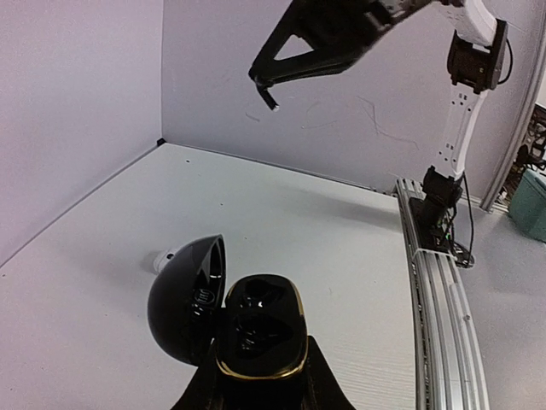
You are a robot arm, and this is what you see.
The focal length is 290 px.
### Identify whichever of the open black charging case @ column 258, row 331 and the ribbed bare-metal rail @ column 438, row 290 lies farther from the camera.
the ribbed bare-metal rail

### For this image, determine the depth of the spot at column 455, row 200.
51.5 centimeters

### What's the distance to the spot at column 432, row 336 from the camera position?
36.8 centimeters

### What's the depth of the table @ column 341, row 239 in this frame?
56.2 centimeters

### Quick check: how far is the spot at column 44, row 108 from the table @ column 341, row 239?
64.6 centimeters

